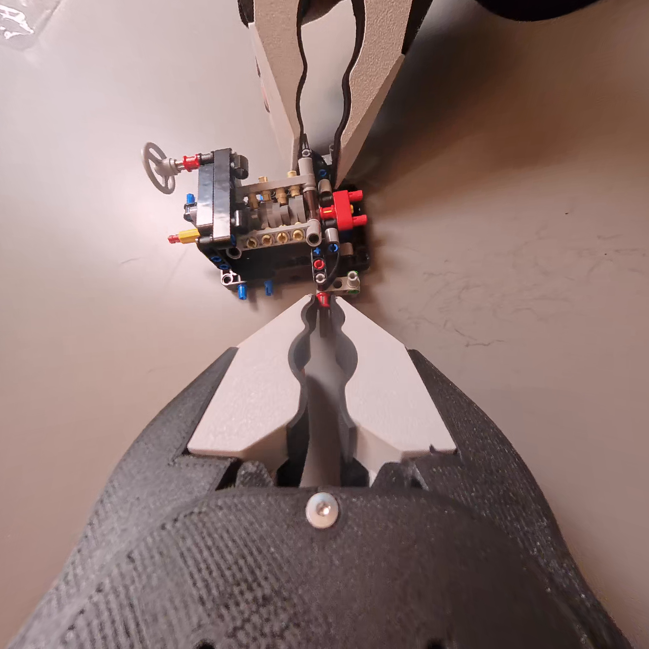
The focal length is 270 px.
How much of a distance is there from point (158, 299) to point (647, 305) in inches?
11.09

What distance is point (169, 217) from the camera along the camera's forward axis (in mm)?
186

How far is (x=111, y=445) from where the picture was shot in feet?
0.506

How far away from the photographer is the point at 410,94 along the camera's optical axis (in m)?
0.192

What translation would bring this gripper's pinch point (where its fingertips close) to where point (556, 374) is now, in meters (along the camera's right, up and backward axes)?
(0.123, -0.041, 0.008)

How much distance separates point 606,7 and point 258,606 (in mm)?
374

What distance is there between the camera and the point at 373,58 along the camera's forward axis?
0.125 metres

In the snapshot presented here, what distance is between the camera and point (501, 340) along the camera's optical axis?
15.0cm

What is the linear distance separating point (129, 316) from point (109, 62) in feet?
0.731

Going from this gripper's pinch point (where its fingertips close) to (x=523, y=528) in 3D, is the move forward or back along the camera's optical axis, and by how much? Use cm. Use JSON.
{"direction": "back", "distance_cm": 10.1}

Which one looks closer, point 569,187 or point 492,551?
point 492,551

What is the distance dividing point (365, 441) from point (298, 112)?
155 millimetres

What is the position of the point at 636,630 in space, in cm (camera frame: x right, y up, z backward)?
(13.5, -13.3, -11.8)

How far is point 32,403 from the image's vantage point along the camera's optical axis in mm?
163

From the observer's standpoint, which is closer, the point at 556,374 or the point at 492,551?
the point at 492,551

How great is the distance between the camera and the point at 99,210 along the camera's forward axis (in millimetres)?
191

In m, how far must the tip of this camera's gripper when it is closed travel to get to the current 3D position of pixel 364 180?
0.089

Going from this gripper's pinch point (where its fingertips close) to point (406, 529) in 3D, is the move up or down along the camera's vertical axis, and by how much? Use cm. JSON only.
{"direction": "down", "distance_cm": 5.0}

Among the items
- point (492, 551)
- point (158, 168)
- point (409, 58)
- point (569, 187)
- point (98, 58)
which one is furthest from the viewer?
point (98, 58)

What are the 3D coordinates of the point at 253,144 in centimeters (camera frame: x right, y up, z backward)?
(-5.1, 12.8, -19.4)

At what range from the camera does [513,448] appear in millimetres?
65

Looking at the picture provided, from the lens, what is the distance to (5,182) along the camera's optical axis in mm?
203

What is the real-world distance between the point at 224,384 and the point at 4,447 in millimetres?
182

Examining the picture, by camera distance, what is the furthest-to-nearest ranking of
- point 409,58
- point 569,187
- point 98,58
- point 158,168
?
point 98,58 > point 409,58 > point 569,187 > point 158,168

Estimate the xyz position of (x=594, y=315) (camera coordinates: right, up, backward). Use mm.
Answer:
(148, 5, -149)

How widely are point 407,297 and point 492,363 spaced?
57 millimetres
